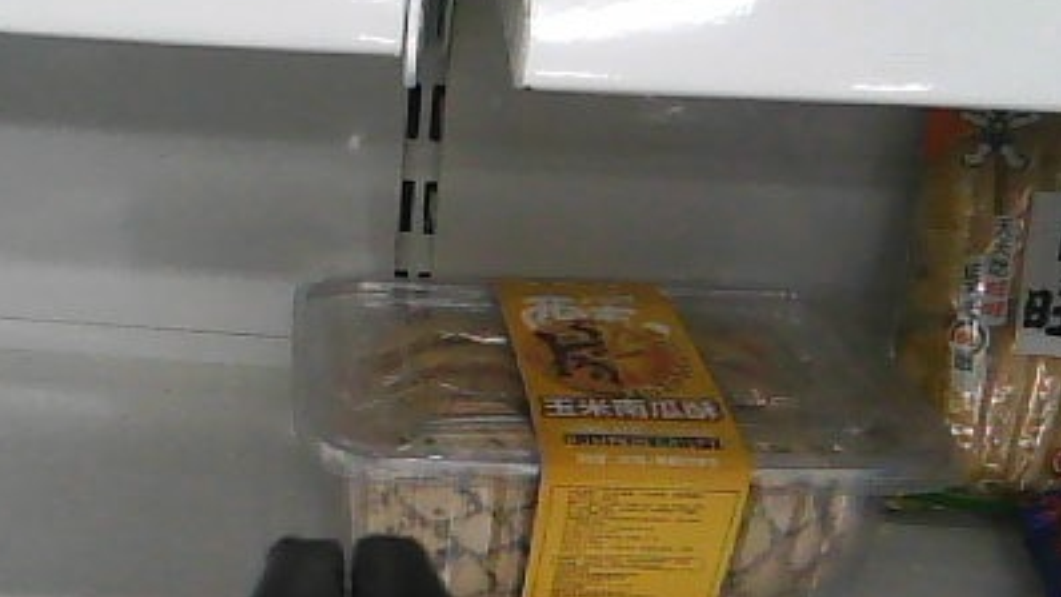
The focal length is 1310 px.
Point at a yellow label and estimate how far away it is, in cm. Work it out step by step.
Pixel: (619, 454)
Endpoints: (542, 459), (747, 446)
Apparent span = sqrt((747 - 542)^2 + (459 - 446)^2) = 205 px
Physical span: about 7.3 cm
Distance from the camera = focal length * physical span / apparent span = 1310 * 7.3 / 205 = 46.6 cm
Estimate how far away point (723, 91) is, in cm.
23.0
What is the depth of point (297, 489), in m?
0.59
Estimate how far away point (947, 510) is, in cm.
59.0
